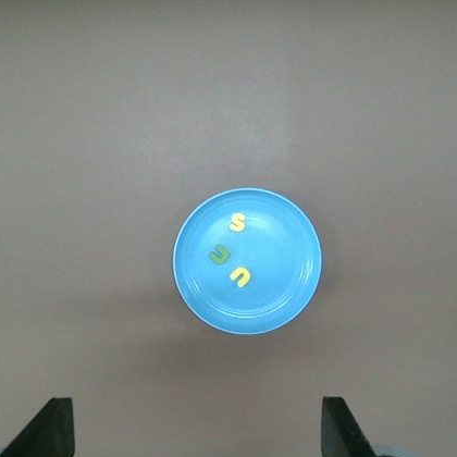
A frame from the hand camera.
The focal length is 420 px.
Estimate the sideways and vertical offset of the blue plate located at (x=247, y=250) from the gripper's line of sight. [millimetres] 40 mm to the right and 21 mm up, roughly.
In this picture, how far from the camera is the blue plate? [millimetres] I'd say 578 mm.
